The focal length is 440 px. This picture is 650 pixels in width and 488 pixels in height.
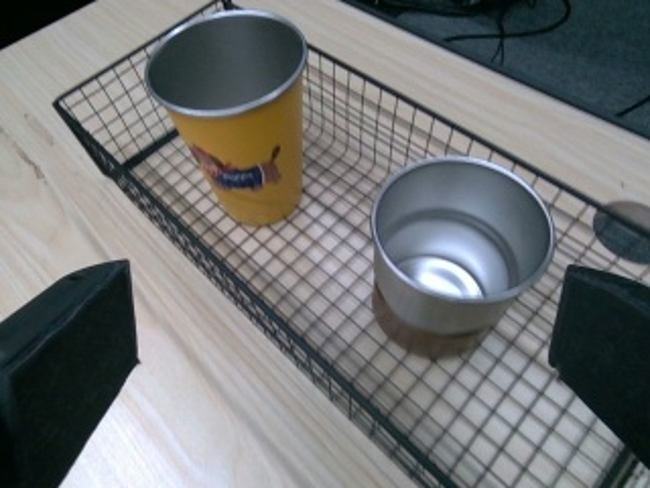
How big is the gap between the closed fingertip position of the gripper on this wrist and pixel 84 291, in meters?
0.059

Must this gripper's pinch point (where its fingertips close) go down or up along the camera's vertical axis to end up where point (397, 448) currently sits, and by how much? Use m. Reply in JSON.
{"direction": "down", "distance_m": 0.099}

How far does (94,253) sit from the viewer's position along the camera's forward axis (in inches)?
11.89

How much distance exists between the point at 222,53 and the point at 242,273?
0.447 ft

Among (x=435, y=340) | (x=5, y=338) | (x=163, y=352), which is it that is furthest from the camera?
(x=163, y=352)

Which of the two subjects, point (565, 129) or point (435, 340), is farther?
point (565, 129)

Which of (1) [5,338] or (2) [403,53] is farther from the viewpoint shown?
(2) [403,53]

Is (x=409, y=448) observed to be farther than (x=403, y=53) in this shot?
No

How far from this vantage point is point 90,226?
31.5 cm

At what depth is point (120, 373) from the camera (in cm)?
8.2

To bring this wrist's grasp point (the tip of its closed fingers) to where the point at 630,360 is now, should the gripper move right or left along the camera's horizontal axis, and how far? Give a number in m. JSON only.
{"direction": "right", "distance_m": 0.048}

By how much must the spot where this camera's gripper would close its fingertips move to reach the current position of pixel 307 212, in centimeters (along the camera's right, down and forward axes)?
(-1.4, -2.9, 20.0)

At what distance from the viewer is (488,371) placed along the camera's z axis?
9.84 inches

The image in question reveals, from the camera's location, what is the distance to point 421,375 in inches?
9.80

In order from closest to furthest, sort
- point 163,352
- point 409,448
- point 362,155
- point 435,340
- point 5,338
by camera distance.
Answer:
point 5,338, point 409,448, point 435,340, point 163,352, point 362,155

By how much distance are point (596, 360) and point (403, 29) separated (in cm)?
40.6

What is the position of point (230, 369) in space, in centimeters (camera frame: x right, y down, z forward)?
(-5.5, 7.3, 25.5)

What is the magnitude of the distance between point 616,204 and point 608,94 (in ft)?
4.072

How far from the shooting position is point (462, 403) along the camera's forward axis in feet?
0.792

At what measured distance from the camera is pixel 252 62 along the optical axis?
26.6cm

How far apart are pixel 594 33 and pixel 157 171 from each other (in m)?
1.613

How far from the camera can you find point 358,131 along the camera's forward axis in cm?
35.1

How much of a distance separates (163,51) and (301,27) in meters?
0.229

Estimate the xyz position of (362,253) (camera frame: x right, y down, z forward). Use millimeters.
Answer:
(24, 6, 293)

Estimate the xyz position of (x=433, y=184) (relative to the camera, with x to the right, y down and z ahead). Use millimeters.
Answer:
(55, -31, 230)

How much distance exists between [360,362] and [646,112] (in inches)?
54.77

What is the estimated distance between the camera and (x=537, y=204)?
20.4 centimetres
